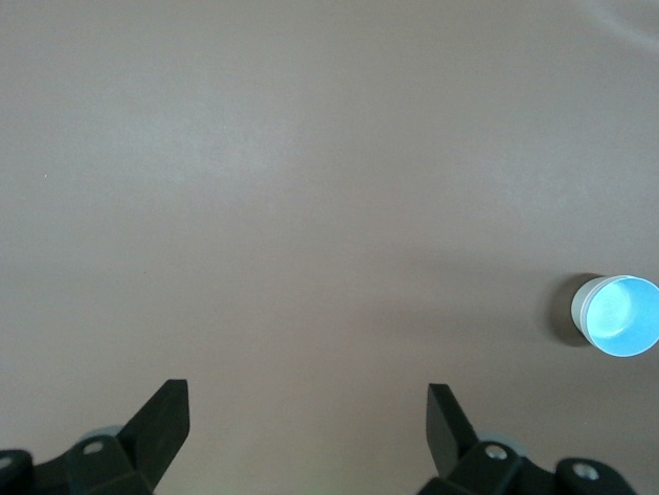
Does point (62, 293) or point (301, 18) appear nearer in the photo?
point (301, 18)

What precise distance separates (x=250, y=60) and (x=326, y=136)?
0.157 meters

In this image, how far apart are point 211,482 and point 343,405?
26.3cm

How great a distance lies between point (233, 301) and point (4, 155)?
40.9cm

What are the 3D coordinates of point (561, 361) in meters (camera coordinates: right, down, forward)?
(0.374, 0.184, 0.643)

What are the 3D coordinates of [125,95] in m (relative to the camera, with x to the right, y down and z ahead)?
(-0.304, -0.226, 0.605)

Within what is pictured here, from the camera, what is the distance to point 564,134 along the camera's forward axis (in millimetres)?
606

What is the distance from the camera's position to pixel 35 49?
0.598m

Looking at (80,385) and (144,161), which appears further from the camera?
(80,385)

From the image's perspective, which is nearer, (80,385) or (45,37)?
(45,37)

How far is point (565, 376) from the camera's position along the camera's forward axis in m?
0.645

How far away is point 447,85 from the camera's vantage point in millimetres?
599

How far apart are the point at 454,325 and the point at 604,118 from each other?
38.5 cm

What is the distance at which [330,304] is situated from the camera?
0.638 meters

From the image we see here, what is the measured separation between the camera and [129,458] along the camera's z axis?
0.111 meters

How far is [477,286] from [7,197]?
740mm

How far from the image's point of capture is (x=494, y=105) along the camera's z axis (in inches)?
23.69

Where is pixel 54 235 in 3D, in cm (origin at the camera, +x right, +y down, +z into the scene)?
(-42.8, -1.8, 63.1)

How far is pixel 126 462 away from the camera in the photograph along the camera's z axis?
99mm

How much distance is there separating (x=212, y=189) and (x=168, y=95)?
0.151 meters

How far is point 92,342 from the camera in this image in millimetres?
651
